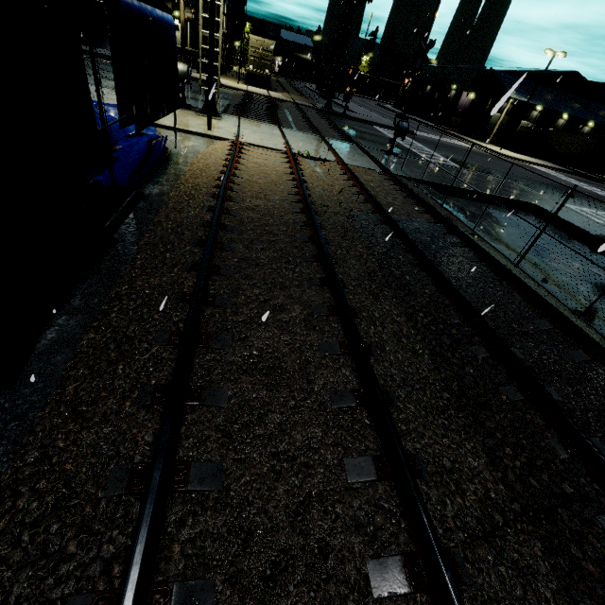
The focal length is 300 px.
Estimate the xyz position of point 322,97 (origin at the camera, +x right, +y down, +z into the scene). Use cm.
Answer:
(332, -3345, 4944)

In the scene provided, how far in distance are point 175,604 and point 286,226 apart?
596 centimetres

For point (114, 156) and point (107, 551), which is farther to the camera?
point (114, 156)

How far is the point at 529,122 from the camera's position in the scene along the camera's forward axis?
150 ft

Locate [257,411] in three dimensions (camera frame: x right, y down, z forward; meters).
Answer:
(-0.45, 1.10, 3.06)

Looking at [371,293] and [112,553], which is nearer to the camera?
[112,553]

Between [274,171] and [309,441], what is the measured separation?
8917 millimetres

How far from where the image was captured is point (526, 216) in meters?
14.5

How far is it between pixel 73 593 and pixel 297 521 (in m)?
1.47

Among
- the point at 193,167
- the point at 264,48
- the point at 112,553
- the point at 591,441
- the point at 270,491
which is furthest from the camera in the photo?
the point at 264,48

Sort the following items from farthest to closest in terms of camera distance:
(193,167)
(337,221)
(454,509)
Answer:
(193,167) → (337,221) → (454,509)

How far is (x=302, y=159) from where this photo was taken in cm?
1233

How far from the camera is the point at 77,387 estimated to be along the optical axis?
2934mm

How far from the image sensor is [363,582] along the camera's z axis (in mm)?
2189

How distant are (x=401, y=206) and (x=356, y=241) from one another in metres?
3.68

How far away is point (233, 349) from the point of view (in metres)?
3.61

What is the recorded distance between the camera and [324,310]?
4.53 m

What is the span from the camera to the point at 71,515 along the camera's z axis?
2.14m

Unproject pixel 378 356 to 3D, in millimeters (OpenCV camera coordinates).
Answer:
(1012, 723, 4023)

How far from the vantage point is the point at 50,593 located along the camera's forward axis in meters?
1.84

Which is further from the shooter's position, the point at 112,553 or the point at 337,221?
the point at 337,221

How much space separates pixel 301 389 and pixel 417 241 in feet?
18.8

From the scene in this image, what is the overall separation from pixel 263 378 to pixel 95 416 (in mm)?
1575
